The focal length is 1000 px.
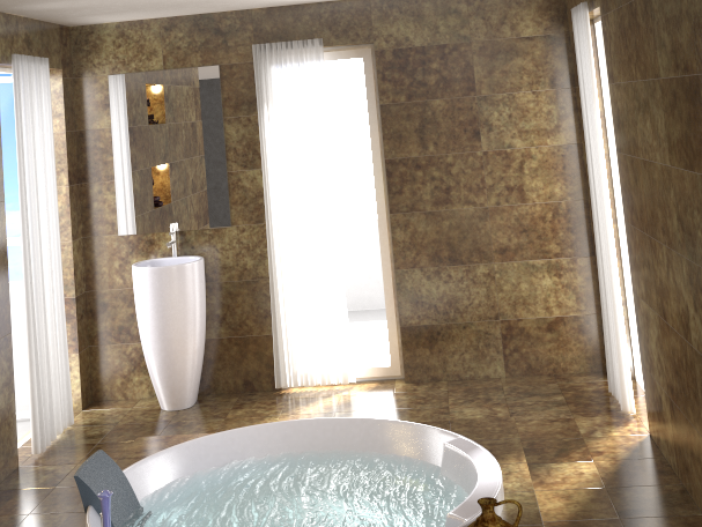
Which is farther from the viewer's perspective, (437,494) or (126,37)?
(126,37)

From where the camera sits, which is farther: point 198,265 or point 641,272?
point 198,265

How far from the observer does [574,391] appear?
6348mm

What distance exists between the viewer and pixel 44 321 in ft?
19.8

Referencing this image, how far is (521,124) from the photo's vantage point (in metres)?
6.50

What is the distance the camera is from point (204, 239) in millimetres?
6773

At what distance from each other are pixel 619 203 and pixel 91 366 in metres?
3.58

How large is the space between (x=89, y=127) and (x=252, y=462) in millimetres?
2650

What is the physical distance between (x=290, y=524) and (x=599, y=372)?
2.83 metres

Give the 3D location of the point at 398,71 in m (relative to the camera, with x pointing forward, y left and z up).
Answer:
(6.50, -0.32, 1.24)

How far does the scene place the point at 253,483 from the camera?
5036mm

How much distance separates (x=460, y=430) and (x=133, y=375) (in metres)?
2.51

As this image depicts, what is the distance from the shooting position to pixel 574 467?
5154 millimetres

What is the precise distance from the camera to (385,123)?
21.5 ft

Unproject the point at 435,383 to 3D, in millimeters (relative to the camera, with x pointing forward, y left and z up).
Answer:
(6761, -531, -724)

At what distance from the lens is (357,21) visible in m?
6.47

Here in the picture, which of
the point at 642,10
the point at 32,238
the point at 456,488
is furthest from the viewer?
the point at 32,238

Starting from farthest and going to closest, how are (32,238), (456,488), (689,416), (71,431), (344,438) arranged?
(71,431) → (32,238) → (344,438) → (456,488) → (689,416)

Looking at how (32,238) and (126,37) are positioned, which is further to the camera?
(126,37)

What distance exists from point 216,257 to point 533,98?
91.6 inches

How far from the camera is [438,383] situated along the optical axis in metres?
6.76

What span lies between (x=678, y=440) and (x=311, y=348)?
104 inches

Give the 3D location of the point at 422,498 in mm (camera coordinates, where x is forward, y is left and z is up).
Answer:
(4711, -303, -974)
